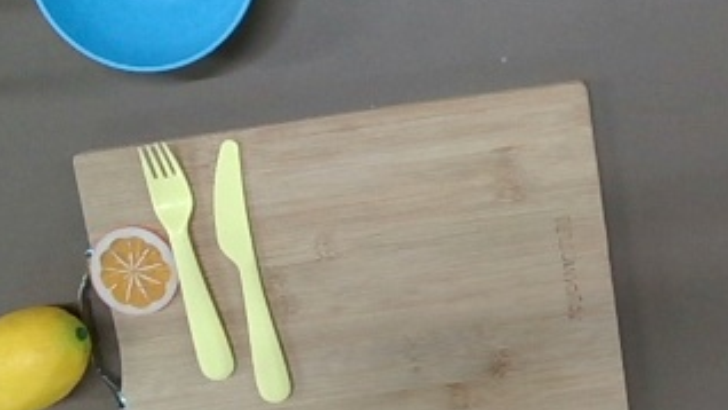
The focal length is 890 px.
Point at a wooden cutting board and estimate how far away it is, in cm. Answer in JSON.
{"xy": [431, 234], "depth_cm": 56.7}
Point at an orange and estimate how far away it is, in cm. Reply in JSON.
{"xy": [131, 269], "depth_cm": 56.8}
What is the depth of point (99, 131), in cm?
57.2
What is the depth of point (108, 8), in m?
0.539
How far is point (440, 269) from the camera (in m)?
0.570
